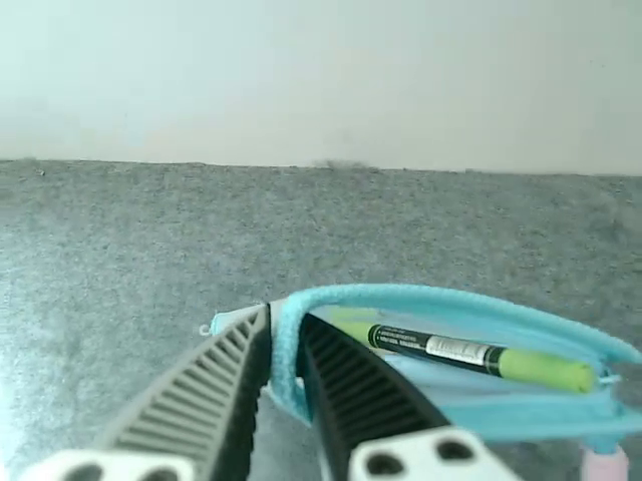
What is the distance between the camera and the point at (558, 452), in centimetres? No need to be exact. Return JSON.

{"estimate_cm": 30}

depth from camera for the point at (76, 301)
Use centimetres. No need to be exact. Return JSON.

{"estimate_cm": 36}

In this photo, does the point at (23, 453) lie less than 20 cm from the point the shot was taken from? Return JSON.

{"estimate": false}

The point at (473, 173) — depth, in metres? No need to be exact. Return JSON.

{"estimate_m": 0.51}

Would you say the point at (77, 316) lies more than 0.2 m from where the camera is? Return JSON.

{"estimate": true}

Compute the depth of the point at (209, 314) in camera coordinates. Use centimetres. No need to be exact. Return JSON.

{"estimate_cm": 36}

